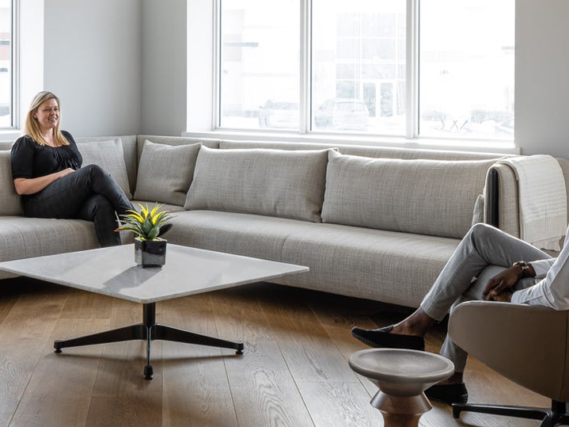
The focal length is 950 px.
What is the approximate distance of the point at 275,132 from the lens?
22.4ft

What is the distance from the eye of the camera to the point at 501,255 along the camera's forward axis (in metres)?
3.74

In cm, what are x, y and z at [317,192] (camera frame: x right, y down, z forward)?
(19, -13, 583)

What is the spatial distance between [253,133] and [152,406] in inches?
141

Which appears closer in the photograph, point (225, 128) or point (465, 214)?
point (465, 214)

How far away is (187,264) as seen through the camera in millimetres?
4288

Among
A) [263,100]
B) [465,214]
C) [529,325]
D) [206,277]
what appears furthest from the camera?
[263,100]

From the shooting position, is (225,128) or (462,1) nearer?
(462,1)

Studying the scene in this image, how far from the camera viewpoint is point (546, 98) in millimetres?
5355

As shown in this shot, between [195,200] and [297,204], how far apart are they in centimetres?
79

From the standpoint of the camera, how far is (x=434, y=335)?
490cm

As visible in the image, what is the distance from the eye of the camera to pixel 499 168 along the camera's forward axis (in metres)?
4.59

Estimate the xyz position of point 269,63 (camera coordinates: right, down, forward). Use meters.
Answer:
(-0.11, -1.09, 6.86)

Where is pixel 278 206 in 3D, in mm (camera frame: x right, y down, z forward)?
(-49, -49, 5881)

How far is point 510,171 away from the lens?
4618 millimetres

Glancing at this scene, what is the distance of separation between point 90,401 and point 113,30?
3.97 m

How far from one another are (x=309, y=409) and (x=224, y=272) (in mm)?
749

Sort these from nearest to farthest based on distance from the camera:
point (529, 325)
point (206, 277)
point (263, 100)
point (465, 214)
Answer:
point (529, 325), point (206, 277), point (465, 214), point (263, 100)

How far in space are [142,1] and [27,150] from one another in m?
2.00

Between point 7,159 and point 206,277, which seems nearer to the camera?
point 206,277

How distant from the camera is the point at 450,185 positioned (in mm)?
5220

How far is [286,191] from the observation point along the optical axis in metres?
5.87

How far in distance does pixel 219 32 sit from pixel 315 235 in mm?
2458
